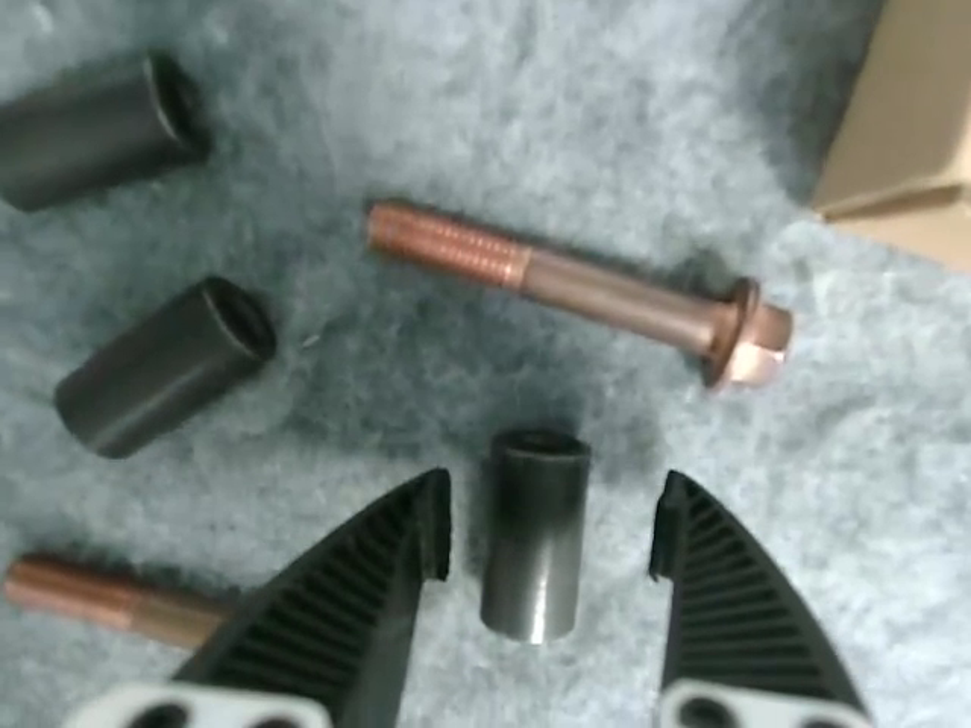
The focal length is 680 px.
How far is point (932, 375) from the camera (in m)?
0.122
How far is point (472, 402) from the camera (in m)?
0.125
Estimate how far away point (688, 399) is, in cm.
12.3
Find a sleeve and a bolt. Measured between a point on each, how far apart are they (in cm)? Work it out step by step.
Sleeve: at (534, 533), depth: about 11.5 cm
Bolt: at (590, 288), depth: about 11.4 cm
Gap across the image: about 4.2 cm
Depth gap = 11.5 - 11.4 = 0.1 cm
Distance = sqrt(gap across the image^2 + depth gap^2) = sqrt(4.2^2 + 0.1^2) = 4.2 cm
